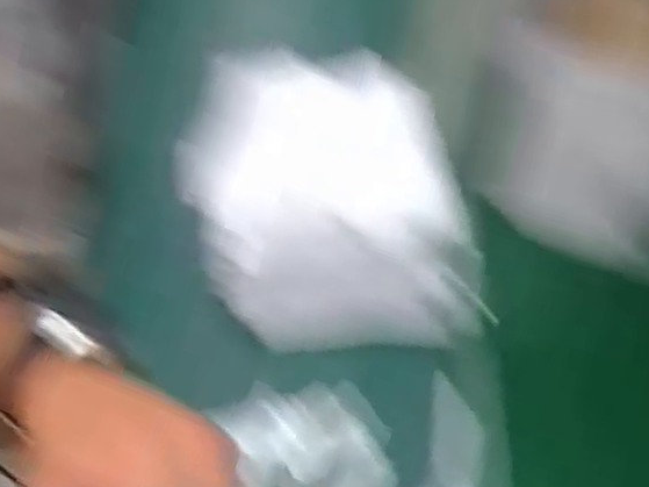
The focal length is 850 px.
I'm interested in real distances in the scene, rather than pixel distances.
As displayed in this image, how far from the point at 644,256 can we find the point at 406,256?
0.740 ft

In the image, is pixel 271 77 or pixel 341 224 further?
pixel 271 77

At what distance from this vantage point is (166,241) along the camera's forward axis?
0.826 m

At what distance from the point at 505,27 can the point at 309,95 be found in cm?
29.3

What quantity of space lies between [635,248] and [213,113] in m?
0.410

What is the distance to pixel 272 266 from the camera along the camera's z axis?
2.353 feet

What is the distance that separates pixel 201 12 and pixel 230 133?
25.44 inches

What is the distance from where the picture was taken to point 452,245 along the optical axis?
2.377ft

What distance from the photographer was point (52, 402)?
1.176 feet

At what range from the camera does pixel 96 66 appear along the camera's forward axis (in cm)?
82.9

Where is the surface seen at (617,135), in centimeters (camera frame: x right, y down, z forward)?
(24.5, -9.1, 70.1)

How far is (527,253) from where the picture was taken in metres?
0.784

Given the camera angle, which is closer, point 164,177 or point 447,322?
point 447,322

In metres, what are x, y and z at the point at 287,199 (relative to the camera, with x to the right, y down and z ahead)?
(-0.032, -0.038, 0.738)

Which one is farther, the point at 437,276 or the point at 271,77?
the point at 271,77

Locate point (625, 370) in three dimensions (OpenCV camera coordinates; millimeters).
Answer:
(270, 114, 745)

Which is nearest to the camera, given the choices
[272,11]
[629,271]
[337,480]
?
[337,480]

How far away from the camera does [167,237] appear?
2.709ft

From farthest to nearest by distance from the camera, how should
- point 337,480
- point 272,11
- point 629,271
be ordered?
point 272,11, point 629,271, point 337,480

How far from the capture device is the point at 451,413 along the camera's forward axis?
0.702 metres

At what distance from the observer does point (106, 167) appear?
856mm

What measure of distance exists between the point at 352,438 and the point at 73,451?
38.4cm

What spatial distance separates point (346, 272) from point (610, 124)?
252 mm
